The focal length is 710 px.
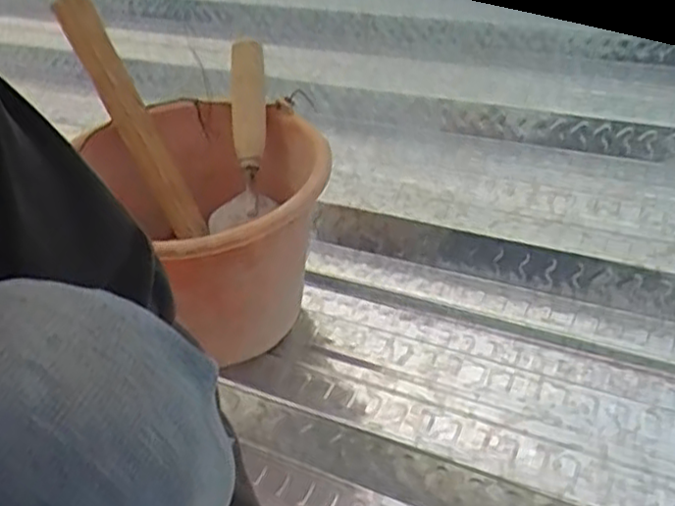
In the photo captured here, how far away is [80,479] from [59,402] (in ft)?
0.07

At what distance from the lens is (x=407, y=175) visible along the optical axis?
0.92 m

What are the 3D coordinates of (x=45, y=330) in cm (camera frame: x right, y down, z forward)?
(-9.0, 2.4, 21.8)

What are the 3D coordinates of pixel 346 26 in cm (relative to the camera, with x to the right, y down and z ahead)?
(2.3, -55.0, 173.0)

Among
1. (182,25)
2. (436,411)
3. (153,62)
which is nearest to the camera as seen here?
(436,411)

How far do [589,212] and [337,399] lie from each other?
1.307 feet

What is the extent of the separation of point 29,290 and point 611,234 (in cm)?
72.4

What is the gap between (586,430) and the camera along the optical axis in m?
0.62

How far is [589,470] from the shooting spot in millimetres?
584

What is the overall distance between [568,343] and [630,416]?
5.64 inches

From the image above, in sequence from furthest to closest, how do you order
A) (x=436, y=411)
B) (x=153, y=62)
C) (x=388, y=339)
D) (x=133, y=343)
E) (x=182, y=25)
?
(x=182, y=25) → (x=153, y=62) → (x=388, y=339) → (x=436, y=411) → (x=133, y=343)

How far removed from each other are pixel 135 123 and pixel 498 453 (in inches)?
18.68

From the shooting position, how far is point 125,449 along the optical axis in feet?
0.69

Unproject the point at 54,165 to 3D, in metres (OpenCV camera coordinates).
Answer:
(-0.136, -0.042, 0.342)

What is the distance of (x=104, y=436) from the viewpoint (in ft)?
0.68

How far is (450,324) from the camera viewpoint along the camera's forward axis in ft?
2.60

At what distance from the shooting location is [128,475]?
0.21 meters

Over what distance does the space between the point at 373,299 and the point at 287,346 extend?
15.4 cm

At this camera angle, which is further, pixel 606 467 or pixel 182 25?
pixel 182 25

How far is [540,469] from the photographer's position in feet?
1.95

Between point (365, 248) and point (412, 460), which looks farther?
point (365, 248)

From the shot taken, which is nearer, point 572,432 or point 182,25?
point 572,432

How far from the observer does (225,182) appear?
2.516 feet
